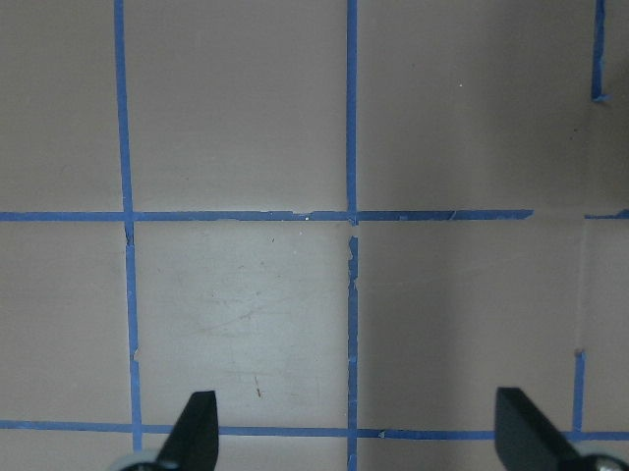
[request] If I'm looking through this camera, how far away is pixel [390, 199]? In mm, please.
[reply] ~470 mm.
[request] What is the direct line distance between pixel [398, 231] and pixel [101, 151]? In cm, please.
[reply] ~32.3 cm.
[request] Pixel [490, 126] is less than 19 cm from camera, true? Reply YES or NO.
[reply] NO.
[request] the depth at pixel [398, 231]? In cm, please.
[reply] ~47.3 cm.
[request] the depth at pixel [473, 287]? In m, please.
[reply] ~0.475 m.
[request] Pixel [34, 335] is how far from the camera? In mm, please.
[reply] ~503 mm.
